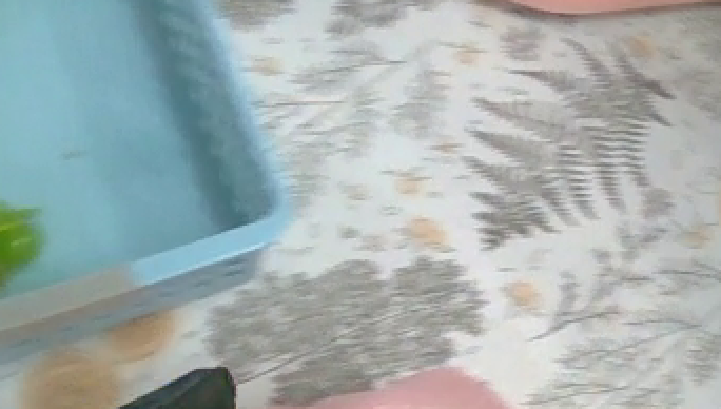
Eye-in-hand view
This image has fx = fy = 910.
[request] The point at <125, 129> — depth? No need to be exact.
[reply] 18 inches
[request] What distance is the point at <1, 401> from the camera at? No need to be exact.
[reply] 16 inches
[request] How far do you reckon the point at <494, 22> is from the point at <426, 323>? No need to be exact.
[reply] 7 inches
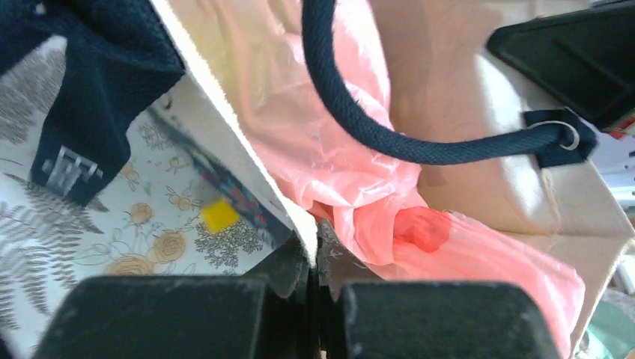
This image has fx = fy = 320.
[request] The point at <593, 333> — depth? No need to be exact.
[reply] 23 inches
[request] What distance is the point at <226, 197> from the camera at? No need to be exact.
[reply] 13 inches
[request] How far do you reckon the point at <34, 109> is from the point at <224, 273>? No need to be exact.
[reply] 8 inches
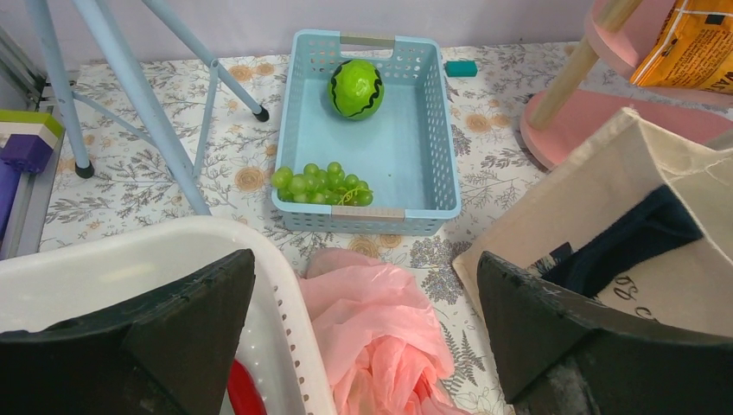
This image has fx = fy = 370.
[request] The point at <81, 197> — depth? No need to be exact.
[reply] 18 inches
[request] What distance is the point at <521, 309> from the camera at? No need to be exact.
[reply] 4 inches
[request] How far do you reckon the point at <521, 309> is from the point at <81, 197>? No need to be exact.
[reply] 21 inches
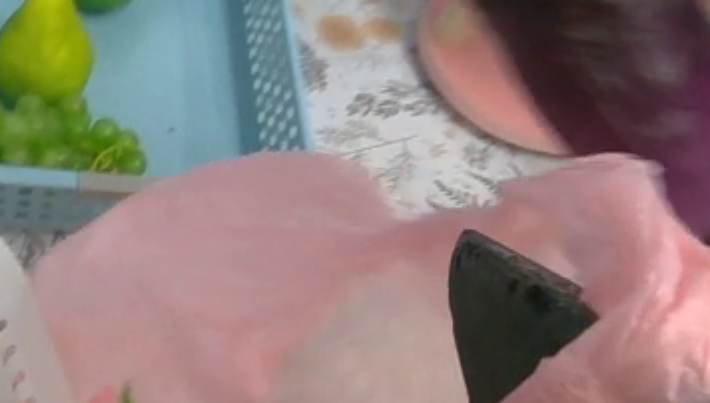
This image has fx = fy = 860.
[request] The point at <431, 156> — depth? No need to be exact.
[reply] 27 inches
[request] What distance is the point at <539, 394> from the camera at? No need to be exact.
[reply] 4 inches
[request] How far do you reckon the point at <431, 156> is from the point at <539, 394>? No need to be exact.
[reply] 23 inches
